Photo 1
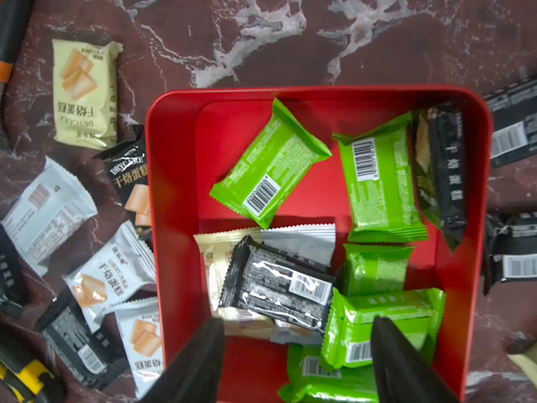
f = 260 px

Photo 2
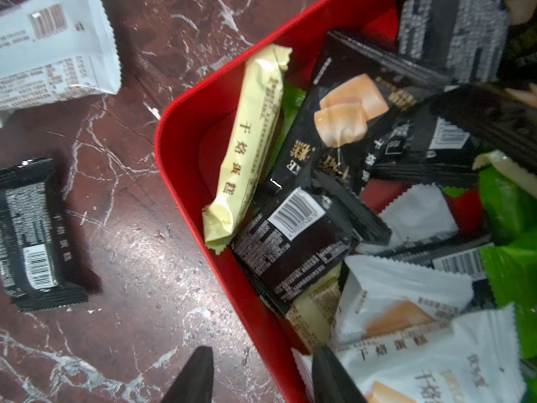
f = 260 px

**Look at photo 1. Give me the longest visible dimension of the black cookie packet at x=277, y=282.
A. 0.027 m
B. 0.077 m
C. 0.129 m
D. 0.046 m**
B.

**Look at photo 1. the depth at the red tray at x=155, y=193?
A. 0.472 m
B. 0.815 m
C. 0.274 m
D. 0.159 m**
D.

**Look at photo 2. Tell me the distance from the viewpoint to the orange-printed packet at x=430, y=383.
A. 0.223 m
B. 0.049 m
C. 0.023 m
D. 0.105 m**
D.

